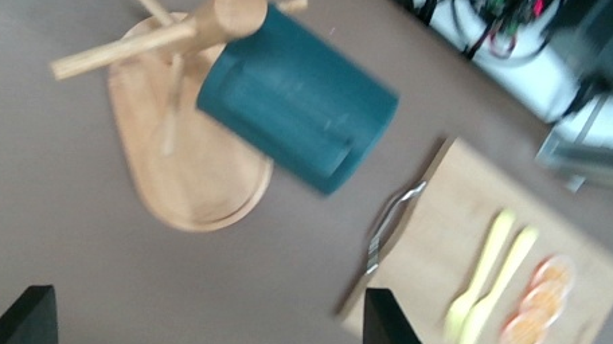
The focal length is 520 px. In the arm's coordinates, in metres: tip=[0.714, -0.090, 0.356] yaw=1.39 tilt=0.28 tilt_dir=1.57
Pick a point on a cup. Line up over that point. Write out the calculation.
Cup: pixel (299, 112)
Going straight down, the gripper lands at: (134, 174)
Gap right in the image ≈ 0.071 m
Gap up in the image ≈ 0.062 m
Image right, in the arm's axes = (cos(yaw), sin(yaw)) = (cos(1.39), sin(1.39)) = (0.180, 0.984)
Image up, in the arm's axes = (-sin(yaw), cos(yaw)) = (-0.984, 0.180)
Move = gap right × image right + gap up × image up = 0.071 × (0.180, 0.984) + 0.062 × (-0.984, 0.180) = (-0.048, 0.081) m
Target = tip + move = (0.714, -0.090) + (-0.048, 0.081) = (0.666, -0.009) m
Distance to move = √((-0.048)² + 0.081²) = 0.094 m
Lined up before the move (within 0.02 m)? 0.094 ≥ 0.02, so no
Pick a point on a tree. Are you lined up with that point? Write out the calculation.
Tree: pixel (191, 163)
Going straight down, the gripper lands at: (134, 174)
Gap right in the image ≈ 0.055 m
Gap up in the image ≈ 0.008 m
Image right, in the arm's axes = (cos(yaw), sin(yaw)) = (cos(1.39), sin(1.39)) = (0.180, 0.984)
Image up, in the arm's axes = (-sin(yaw), cos(yaw)) = (-0.984, 0.180)
Move = gap right × image right + gap up × image up = 0.055 × (0.180, 0.984) + 0.008 × (-0.984, 0.180) = (0.002, 0.056) m
Target = tip + move = (0.714, -0.090) + (0.002, 0.056) = (0.716, -0.034) m
Distance to move = √(0.002² + 0.056²) = 0.056 m
Lined up (within 0.02 m)? 0.056 ≥ 0.02, so no
